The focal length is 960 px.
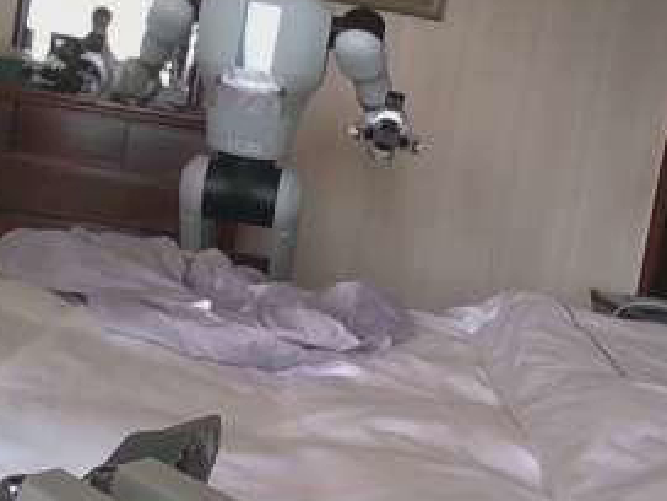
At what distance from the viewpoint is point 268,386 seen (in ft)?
3.501

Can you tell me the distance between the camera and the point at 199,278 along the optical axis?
56.19 inches

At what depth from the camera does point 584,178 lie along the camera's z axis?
12.113ft

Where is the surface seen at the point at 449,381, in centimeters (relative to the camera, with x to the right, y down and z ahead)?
(15.0, 16.7, 121.9)

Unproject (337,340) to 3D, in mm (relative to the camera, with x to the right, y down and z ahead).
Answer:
(7, 110, 1193)

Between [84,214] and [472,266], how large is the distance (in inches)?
57.65

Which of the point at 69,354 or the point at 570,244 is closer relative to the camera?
the point at 69,354

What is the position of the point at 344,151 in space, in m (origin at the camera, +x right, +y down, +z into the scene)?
(0.048, -0.383, 3.674)

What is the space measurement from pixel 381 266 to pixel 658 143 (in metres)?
1.194

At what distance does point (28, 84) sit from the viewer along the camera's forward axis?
3.136 meters

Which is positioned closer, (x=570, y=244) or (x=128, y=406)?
(x=128, y=406)

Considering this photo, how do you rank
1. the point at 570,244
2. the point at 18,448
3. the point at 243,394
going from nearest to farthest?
the point at 18,448 < the point at 243,394 < the point at 570,244

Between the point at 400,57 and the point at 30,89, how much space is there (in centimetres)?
135.0

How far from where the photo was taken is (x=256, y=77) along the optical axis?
2.028 metres

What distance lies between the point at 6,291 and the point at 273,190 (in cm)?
92.4

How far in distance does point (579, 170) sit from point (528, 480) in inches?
116.41

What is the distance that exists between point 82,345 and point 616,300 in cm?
165.5

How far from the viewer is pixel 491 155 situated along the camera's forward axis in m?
3.678

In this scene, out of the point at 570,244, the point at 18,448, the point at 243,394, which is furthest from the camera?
the point at 570,244

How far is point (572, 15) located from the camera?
3614mm

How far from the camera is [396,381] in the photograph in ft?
3.848

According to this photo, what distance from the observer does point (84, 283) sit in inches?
52.30
